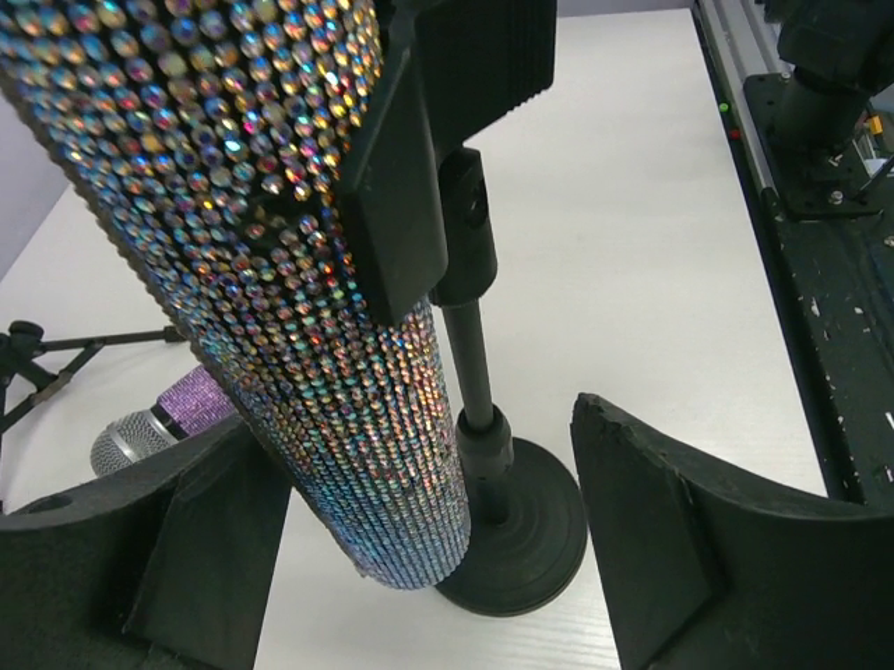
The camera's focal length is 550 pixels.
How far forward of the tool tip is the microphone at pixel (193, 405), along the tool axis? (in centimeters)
About 12.6 cm, forward only.
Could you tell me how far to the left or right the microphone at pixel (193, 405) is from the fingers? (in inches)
Around 6.8 in left.
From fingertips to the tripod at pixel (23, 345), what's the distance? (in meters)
Close to 0.395 m.
